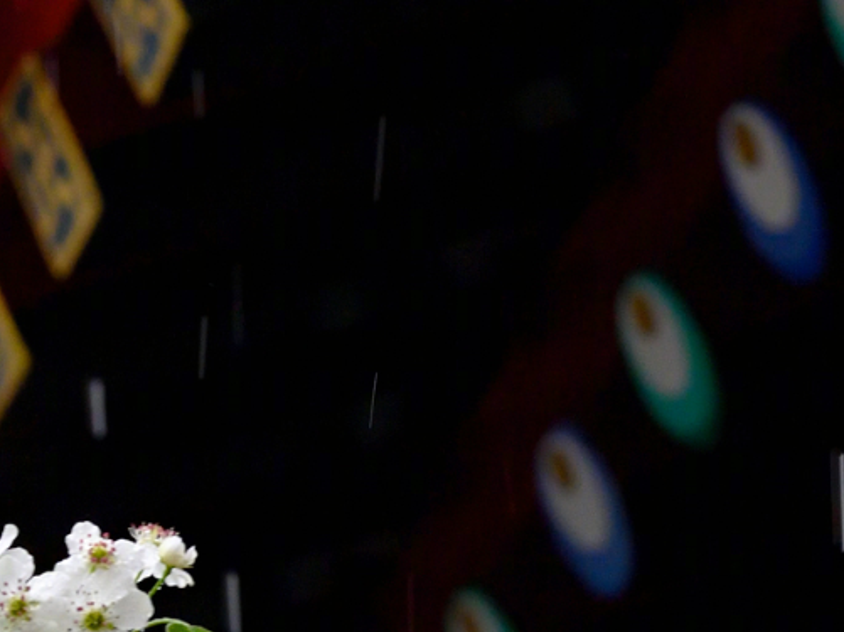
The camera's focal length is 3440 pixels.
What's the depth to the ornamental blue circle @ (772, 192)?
around 1.69 meters
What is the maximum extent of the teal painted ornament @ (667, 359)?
around 0.09 meters
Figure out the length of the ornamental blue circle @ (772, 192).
around 0.10 meters
